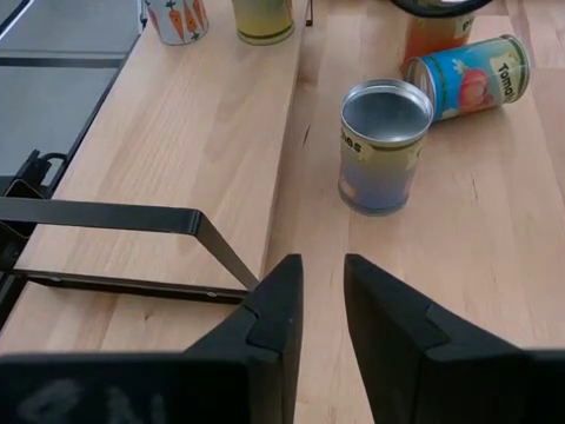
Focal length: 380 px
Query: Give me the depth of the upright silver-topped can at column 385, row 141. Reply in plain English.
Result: The distance from the camera to the upright silver-topped can at column 385, row 141 comes out to 10.5 inches.
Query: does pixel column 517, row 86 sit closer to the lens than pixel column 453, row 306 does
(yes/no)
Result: No
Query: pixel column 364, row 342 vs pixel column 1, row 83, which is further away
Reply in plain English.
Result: Looking at pixel column 364, row 342 and pixel column 1, row 83, the one further back is pixel column 1, row 83.
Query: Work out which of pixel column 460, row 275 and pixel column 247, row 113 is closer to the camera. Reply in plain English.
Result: Between pixel column 460, row 275 and pixel column 247, row 113, the one more in the foreground is pixel column 460, row 275.
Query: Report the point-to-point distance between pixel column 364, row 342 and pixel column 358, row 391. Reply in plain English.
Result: The estimated distance from pixel column 358, row 391 to pixel column 364, row 342 is 8.2 inches.
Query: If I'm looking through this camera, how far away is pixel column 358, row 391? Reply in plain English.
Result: In camera coordinates, pixel column 358, row 391 has a depth of 10.6 inches.
